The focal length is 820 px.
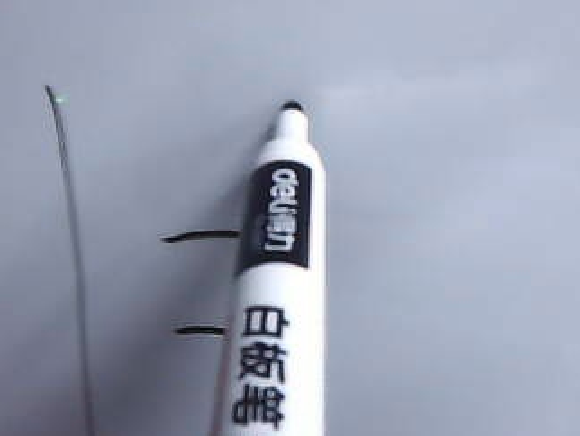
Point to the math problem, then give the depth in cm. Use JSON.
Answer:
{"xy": [74, 281], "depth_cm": 22.7}

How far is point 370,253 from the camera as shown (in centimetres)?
18.6

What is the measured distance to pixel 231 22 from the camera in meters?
0.176

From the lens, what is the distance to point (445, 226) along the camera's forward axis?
17.6 centimetres

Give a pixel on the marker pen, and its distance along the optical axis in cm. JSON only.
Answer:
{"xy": [278, 364], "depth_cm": 10.8}

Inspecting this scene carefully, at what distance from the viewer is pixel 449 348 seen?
0.189 m

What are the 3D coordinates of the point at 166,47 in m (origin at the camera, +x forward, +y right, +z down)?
(0.185, -0.028, -0.038)

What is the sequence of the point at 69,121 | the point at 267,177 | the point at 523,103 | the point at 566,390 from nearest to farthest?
the point at 267,177 < the point at 523,103 < the point at 566,390 < the point at 69,121

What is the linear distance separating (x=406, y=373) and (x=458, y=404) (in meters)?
0.014

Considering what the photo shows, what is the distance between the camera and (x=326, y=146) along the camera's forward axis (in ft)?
0.587

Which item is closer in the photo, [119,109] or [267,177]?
[267,177]

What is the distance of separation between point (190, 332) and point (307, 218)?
0.097 metres

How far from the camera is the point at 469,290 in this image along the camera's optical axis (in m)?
0.180

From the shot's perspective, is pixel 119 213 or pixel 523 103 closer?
pixel 523 103

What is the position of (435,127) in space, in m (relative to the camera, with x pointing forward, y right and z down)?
(0.167, 0.030, -0.019)

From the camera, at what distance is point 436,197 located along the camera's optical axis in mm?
174

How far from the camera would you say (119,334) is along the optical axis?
23.0 cm

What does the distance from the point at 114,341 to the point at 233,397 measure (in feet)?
0.435

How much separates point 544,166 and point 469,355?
0.051 meters
